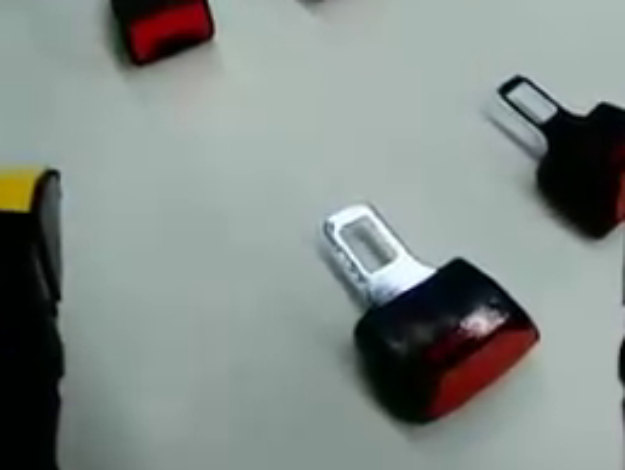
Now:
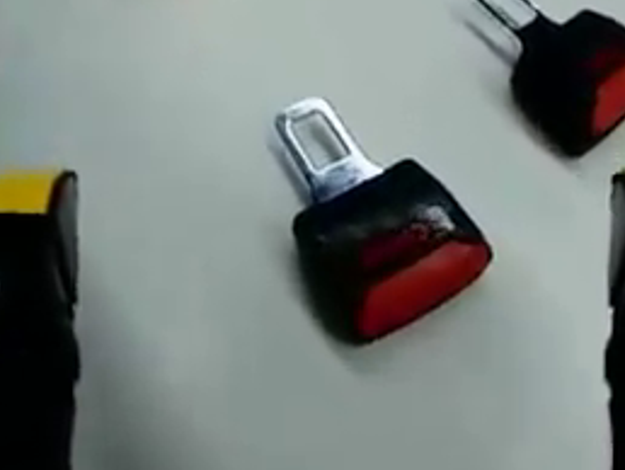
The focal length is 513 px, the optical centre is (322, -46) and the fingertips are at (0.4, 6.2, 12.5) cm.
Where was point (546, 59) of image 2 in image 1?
[568, 151]
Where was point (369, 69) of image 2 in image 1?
[404, 170]
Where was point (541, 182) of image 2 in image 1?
[572, 266]
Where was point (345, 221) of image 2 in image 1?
[411, 324]
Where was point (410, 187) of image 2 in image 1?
[463, 284]
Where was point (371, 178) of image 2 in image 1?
[425, 278]
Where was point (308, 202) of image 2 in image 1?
[366, 307]
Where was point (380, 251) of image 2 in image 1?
[446, 347]
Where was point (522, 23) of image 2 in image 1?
[544, 118]
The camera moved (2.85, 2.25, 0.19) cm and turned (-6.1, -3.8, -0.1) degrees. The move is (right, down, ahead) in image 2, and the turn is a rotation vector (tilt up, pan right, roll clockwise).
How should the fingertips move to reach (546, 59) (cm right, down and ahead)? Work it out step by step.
Same point in image 1: (568, 151)
Lens distortion: too large to triangulate
Depth ~ 17.3 cm
Right of the camera ~ 8.2 cm
Down from the camera ~ 3.8 cm
From the fingertips = (right, down, depth) - fingertips = (8.2, 3.8, 17.3) - (0.4, 6.2, 12.5) = (7.8, -2.4, 4.8) cm
Between the fingers? no
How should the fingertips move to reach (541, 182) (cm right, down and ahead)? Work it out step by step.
Same point in image 1: (572, 266)
Lens distortion: too large to triangulate
Depth ~ 15.8 cm
Right of the camera ~ 7.8 cm
Down from the camera ~ 8.1 cm
From the fingertips = (right, down, depth) - fingertips = (7.8, 8.1, 15.8) - (0.4, 6.2, 12.5) = (7.4, 1.9, 3.3) cm
Between the fingers? no
